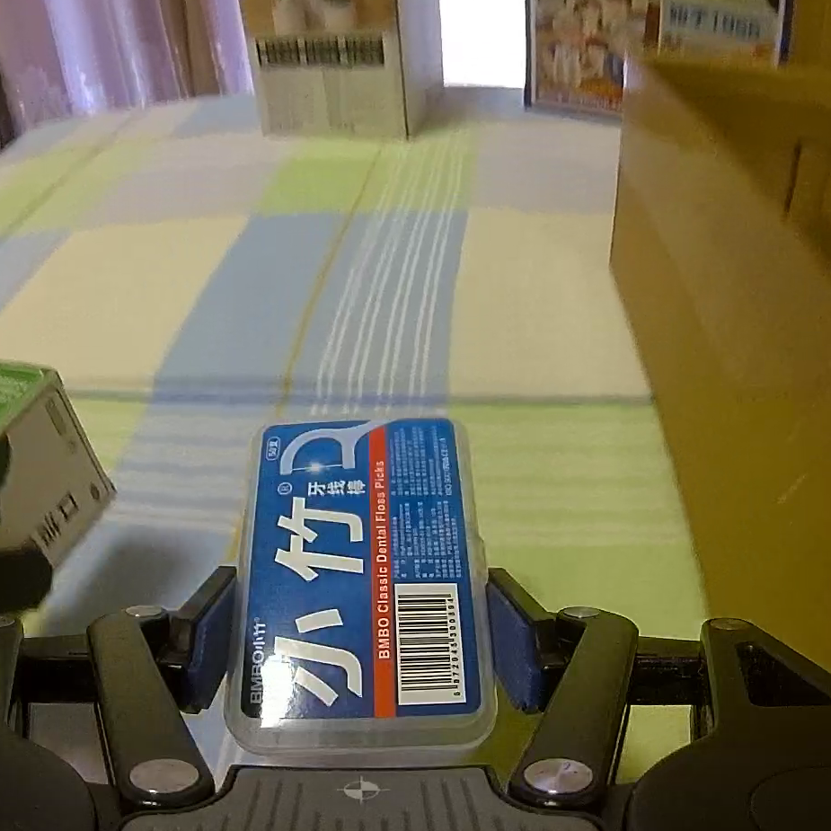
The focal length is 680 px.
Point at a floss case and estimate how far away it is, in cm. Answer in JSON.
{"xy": [363, 573], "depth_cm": 12.8}
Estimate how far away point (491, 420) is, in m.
0.289
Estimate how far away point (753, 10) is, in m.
0.382
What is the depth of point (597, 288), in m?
0.349
